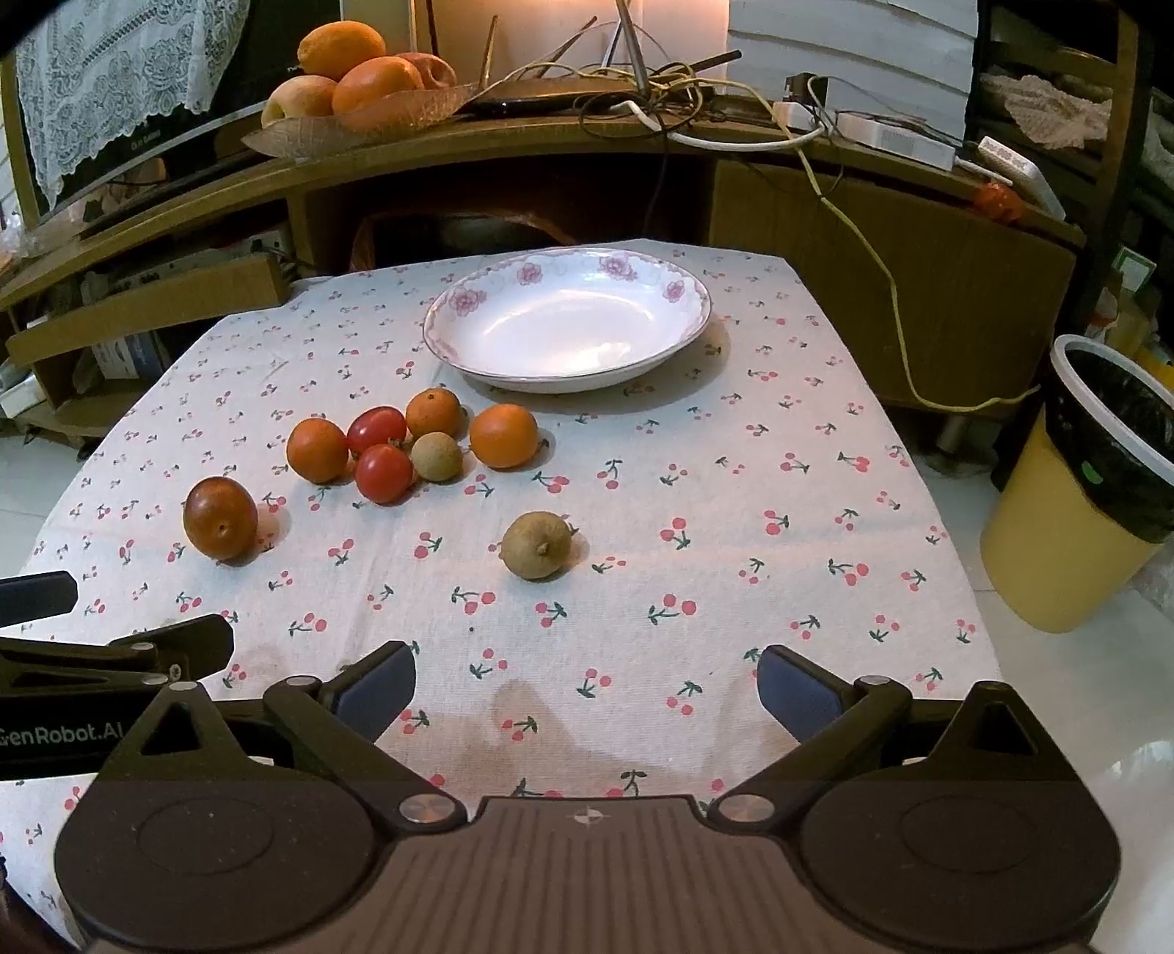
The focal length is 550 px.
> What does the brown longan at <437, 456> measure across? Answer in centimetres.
2.4 cm, roughly.
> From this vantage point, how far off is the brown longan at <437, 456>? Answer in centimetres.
About 25.7 cm from the camera.
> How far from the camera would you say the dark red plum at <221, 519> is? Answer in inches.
8.5 in or so.
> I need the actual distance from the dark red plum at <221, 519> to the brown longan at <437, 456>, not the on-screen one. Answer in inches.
My estimate is 4.5 in.
